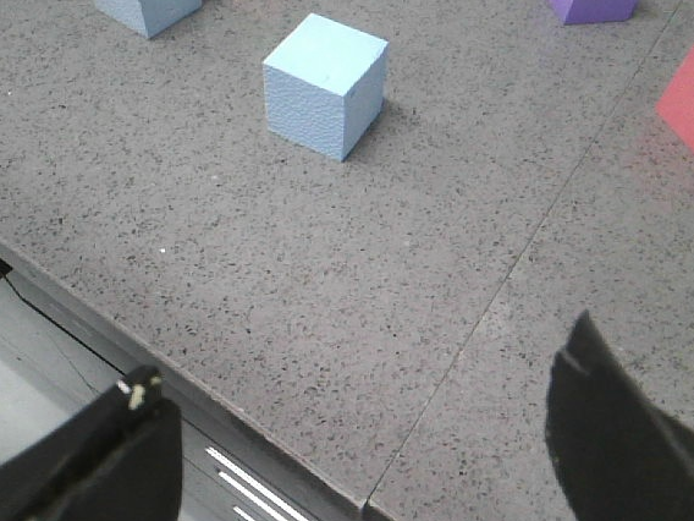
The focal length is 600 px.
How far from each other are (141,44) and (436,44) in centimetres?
23.4

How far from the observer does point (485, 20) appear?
50.7 cm

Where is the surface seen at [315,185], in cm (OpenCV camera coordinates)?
(-2.1, -5.0, 39.6)

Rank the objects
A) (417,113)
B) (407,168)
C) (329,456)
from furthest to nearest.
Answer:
(417,113), (407,168), (329,456)

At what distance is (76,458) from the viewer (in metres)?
0.082

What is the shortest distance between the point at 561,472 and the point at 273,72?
31.7 cm

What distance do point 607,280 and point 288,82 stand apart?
0.756 feet

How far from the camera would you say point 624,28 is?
20.16 inches

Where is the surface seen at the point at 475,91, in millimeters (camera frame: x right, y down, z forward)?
(99, -129, 457)

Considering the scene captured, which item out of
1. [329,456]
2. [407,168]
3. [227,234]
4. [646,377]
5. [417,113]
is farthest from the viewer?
[417,113]

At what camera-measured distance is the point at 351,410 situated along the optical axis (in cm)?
31.5

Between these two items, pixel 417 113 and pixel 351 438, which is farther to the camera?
pixel 417 113

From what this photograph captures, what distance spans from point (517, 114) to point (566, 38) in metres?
0.110

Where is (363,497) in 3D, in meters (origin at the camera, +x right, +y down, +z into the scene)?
(0.008, 0.113, 0.293)

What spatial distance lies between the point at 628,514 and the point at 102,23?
0.506 meters

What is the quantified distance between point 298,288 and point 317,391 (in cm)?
6.4

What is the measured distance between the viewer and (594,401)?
0.096m

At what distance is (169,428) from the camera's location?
0.366 feet

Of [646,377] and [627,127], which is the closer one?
[646,377]

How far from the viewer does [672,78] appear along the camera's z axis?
43.3cm

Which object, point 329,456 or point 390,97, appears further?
point 390,97

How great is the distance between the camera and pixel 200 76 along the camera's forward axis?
448 mm

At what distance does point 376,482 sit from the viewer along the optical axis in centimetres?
29.7
